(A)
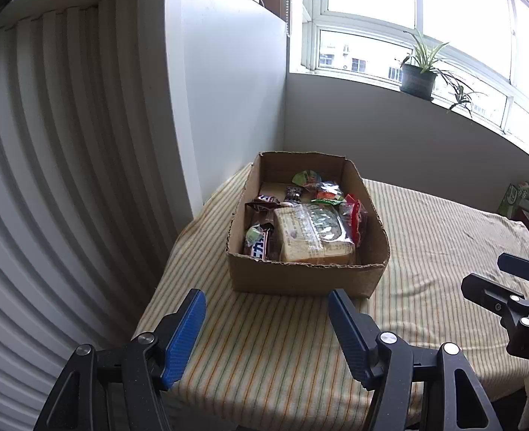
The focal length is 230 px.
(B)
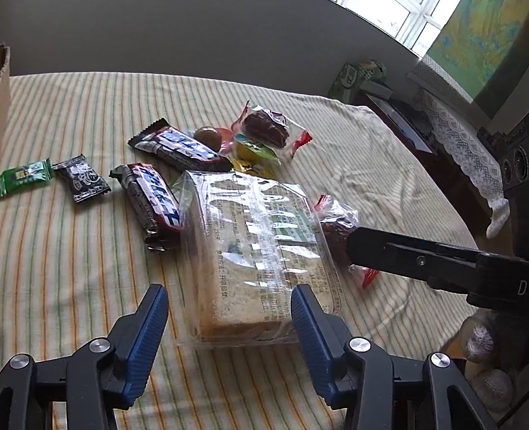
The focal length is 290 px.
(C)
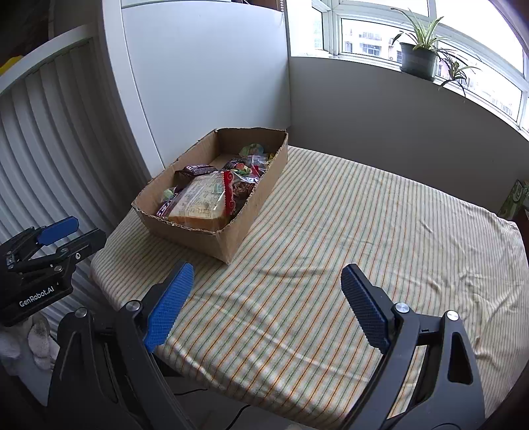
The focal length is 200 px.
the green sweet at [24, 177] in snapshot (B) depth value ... 14.9 cm
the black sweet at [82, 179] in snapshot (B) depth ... 16.8 cm
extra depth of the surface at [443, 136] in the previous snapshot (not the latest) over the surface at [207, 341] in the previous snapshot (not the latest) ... 95.9 cm
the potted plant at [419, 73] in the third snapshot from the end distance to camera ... 55.4 cm
